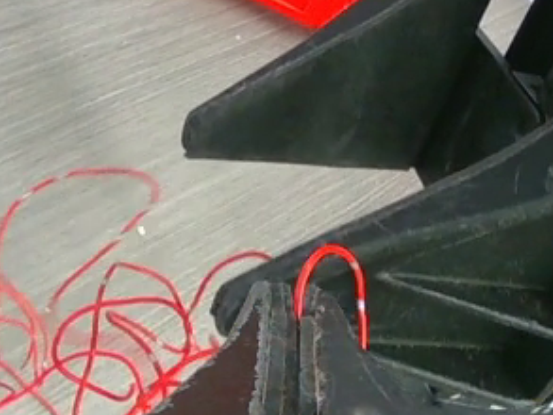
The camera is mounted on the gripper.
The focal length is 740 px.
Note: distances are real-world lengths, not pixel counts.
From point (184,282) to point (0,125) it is 16 cm.
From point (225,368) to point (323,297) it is 4 cm.
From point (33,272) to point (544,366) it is 36 cm.
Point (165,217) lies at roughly 51 cm from the camera.
